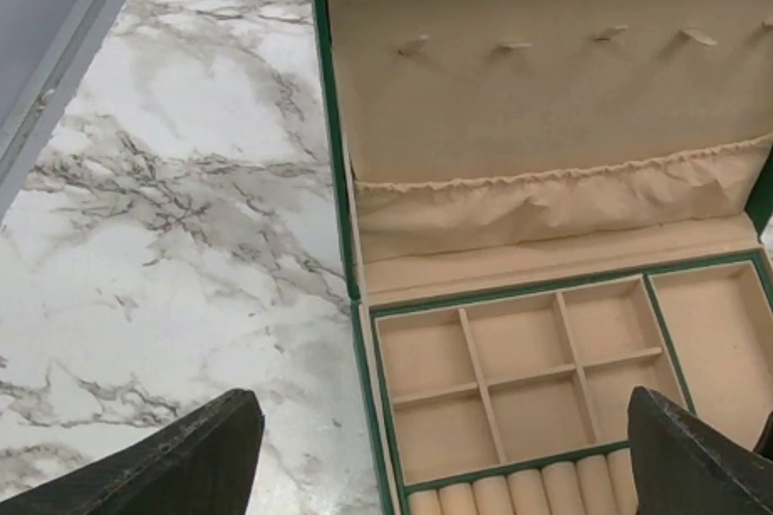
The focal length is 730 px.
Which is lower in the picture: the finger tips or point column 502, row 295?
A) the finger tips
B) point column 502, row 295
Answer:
A) the finger tips
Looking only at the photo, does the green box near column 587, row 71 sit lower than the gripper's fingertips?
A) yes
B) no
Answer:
B) no
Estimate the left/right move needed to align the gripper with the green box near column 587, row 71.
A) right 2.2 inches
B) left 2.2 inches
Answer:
A) right 2.2 inches
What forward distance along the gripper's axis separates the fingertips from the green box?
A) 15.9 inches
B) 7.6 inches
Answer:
B) 7.6 inches
